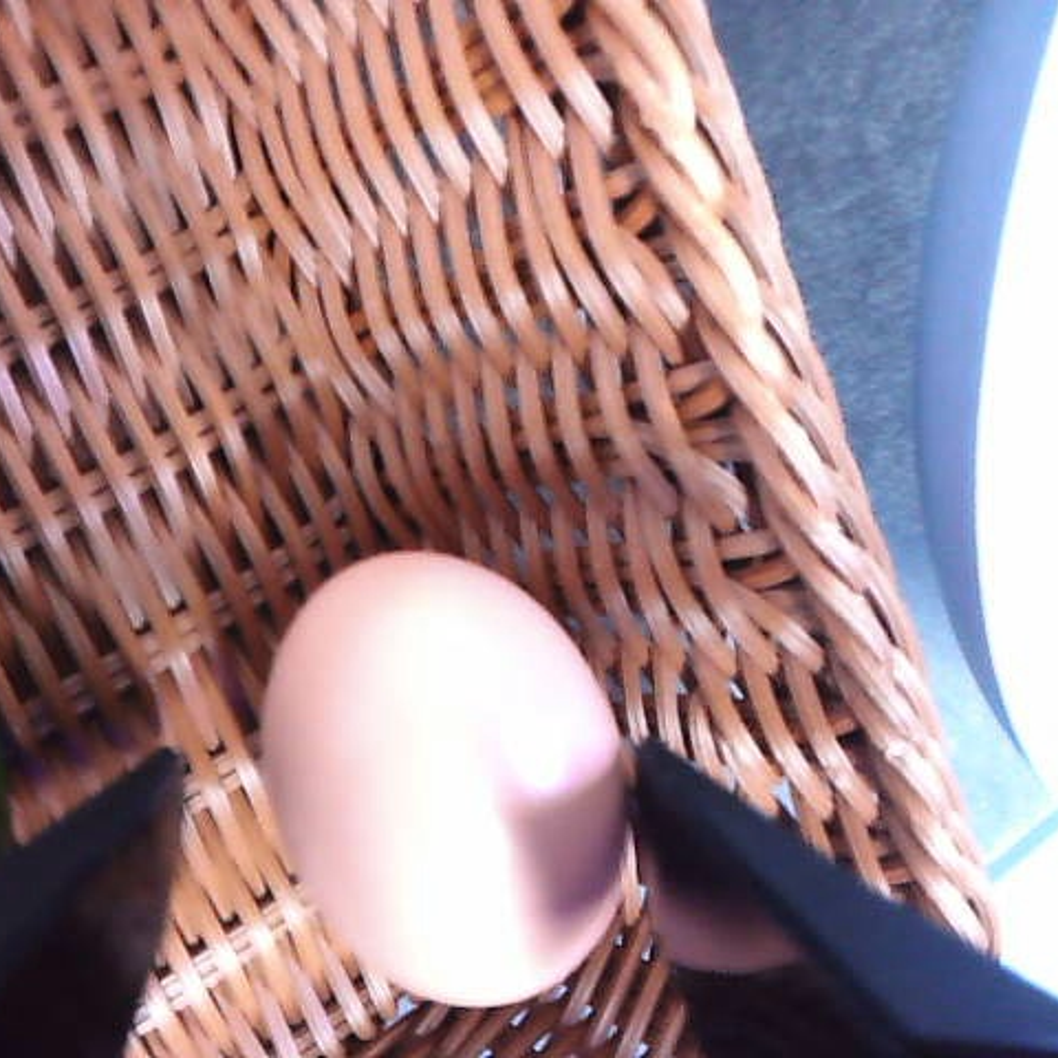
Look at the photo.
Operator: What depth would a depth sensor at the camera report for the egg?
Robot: 11.2 cm
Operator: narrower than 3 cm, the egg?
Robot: no
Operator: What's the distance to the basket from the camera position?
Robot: 11.7 cm
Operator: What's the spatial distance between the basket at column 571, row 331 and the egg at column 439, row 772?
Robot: 5.3 cm
